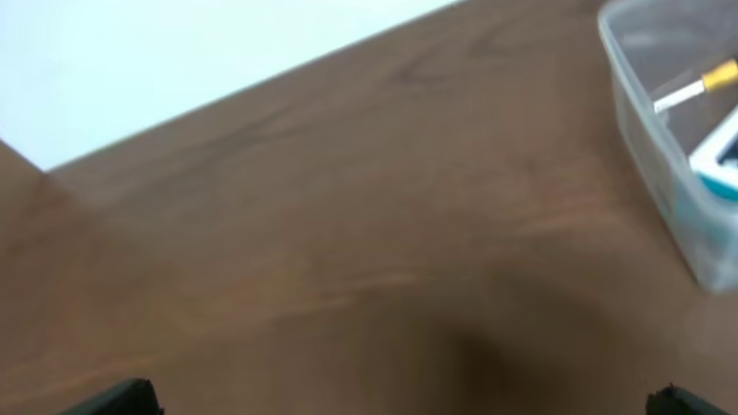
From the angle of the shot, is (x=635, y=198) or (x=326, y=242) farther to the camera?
(x=326, y=242)

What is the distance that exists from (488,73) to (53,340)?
0.50m

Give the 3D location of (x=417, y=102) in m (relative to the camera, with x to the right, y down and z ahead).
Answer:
(0.050, -0.105, 0.506)

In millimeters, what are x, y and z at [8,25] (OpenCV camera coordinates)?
(-391, -197, 582)

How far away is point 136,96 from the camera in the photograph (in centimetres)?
65.5

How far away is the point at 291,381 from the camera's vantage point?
36.6 centimetres

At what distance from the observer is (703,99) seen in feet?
1.22

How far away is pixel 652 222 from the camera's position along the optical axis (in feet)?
1.07

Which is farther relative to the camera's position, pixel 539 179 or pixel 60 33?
pixel 60 33

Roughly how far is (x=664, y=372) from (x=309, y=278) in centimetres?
26.7

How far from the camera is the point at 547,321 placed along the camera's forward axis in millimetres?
316

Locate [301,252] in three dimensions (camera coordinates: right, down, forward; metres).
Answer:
(-0.058, 0.039, 0.442)

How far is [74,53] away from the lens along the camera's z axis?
609mm

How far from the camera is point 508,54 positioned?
497 millimetres

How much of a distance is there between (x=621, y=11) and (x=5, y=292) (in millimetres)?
670

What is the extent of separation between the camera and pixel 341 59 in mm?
609

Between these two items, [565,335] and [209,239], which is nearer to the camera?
[565,335]

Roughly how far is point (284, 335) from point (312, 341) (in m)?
0.03

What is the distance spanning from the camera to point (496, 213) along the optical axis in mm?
385

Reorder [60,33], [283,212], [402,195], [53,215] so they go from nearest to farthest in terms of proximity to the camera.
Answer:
[402,195]
[283,212]
[60,33]
[53,215]

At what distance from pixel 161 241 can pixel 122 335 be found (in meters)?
0.10

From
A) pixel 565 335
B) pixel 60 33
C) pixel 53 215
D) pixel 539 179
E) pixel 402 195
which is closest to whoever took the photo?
pixel 565 335

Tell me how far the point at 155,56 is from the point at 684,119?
1.844 feet
